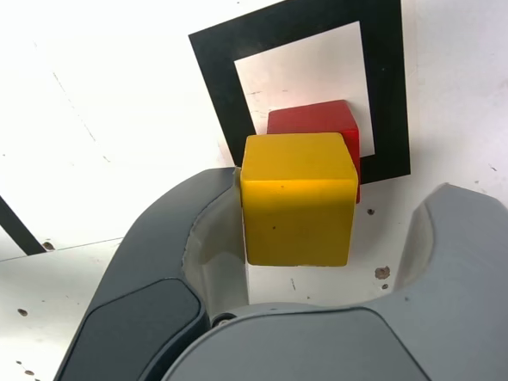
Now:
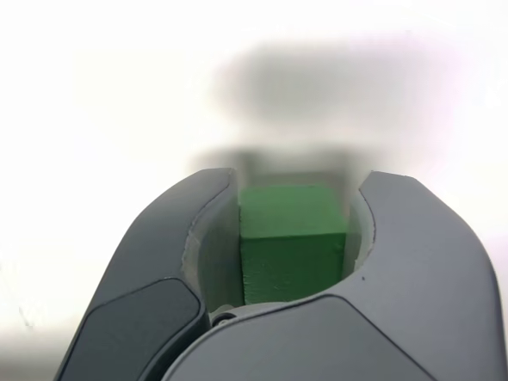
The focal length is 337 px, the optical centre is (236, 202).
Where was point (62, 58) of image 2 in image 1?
out of view
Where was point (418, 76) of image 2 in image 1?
out of view
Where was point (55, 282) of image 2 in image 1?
[113, 85]
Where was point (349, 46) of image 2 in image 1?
out of view
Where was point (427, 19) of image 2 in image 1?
out of view
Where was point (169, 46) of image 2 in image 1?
out of view
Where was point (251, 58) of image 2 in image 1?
out of view
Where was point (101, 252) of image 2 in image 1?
[155, 13]
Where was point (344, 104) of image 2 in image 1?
out of view
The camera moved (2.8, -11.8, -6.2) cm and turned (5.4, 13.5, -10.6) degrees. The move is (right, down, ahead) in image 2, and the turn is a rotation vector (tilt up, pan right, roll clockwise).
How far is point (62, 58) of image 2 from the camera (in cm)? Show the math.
Match in image 1: out of view, so can't triangulate
Depth by eye ≈ 16.5 cm
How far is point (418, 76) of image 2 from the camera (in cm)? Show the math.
Match in image 1: out of view, so can't triangulate
Depth by eye ≈ 16.8 cm
